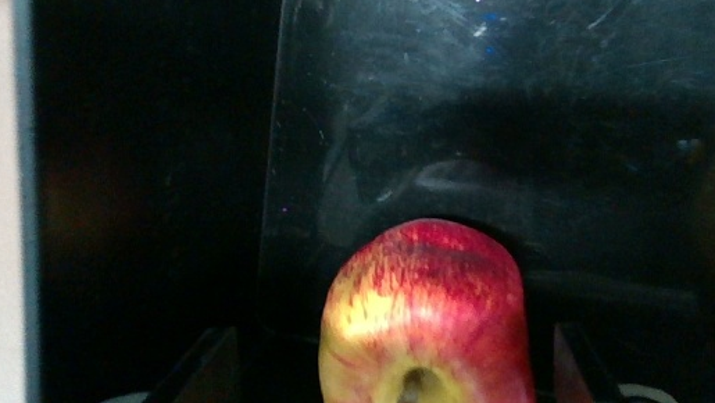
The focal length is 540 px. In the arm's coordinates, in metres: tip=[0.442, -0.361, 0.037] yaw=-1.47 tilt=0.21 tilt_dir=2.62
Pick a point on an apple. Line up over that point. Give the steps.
Apple: at (426, 381)
Going straight down, the gripper lands at: (399, 337)
Offset right in the picture ≈ 0.011 m
Offset up in the picture ≈ -0.005 m
Picture right, in the arm's axes = (cos(yaw), sin(yaw)) = (cos(-1.47), sin(-1.47)) = (0.101, -0.995)
Picture up, in the arm's axes = (-sin(yaw), cos(yaw)) = (0.995, 0.101)
Move = offset right · picture right + offset up · picture up = 0.011 · (0.101, -0.995) + (-0.005) · (0.995, 0.101) = (-0.004, -0.011) m
Target = tip + move = (0.442, -0.361) + (-0.004, -0.011) = (0.438, -0.372) m
Length of the move = √((-0.004)² + (-0.011)²) = 0.012 m
Already lined up (within 0.02 m)? 0.012 < 0.02, so yes
